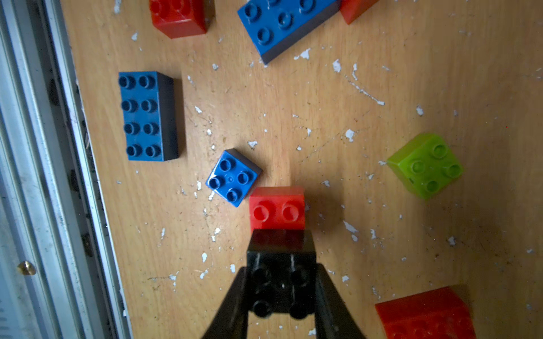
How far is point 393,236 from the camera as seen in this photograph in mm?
158

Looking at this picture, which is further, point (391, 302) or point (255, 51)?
point (391, 302)

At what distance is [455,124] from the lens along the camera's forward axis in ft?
0.457

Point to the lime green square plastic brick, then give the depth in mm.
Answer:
[426, 165], 127 mm

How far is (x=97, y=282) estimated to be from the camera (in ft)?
0.721

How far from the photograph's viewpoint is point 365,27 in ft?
0.443

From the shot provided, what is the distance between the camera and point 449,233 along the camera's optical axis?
0.153 m

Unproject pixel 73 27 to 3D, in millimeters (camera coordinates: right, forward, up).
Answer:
(-170, 160, 110)

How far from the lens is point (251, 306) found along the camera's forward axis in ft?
0.269

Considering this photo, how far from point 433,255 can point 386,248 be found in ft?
0.122

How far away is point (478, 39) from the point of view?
0.129 meters

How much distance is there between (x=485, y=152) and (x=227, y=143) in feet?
0.646

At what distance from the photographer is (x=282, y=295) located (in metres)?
0.083

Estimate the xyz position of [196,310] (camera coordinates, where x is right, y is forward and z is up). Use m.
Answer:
(-0.080, 0.194, -0.136)

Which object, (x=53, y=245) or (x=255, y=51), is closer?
(x=255, y=51)

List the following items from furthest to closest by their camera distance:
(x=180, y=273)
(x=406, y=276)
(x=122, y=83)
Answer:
(x=180, y=273) > (x=406, y=276) > (x=122, y=83)

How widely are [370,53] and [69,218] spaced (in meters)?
0.313

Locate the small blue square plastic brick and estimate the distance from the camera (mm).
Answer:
[232,178], 145 mm

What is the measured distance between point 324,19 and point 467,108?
0.390 feet
